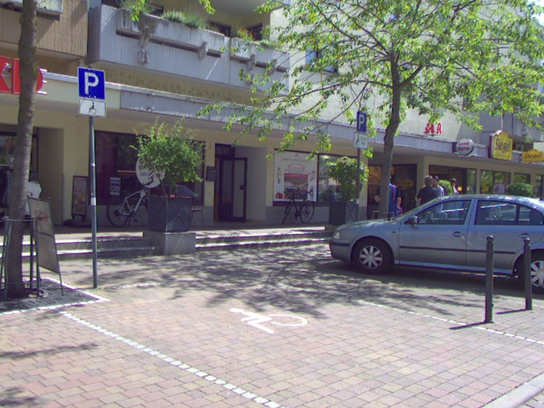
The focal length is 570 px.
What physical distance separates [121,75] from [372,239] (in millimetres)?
7829

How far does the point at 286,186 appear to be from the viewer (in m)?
19.2

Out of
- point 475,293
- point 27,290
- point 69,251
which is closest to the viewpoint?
point 27,290

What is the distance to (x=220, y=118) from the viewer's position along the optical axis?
46.0ft

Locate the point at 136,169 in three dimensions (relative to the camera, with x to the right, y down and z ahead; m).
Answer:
(-3.56, -0.87, 14.63)

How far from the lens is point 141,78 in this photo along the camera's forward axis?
14.7m

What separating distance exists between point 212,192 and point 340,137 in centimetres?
487

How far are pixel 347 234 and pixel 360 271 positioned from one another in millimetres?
667

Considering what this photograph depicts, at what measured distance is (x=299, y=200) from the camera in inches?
773

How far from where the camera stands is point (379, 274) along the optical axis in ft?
33.4

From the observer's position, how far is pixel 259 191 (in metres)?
18.7

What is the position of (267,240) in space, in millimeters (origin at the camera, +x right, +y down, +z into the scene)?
(-134, 843, 13769)

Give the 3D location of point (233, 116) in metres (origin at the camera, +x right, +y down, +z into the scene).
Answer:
(-0.98, -2.11, 14.30)

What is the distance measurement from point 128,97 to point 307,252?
16.7 ft

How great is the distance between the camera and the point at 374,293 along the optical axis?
8.39 meters

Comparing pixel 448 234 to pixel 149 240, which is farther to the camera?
pixel 149 240

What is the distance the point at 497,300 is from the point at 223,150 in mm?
12693

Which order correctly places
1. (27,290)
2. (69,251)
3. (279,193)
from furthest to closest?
(279,193) → (69,251) → (27,290)

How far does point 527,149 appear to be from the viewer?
105ft

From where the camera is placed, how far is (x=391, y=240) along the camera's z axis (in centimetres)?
1010

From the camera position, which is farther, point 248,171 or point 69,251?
point 248,171

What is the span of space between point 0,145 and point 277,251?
8.48 meters
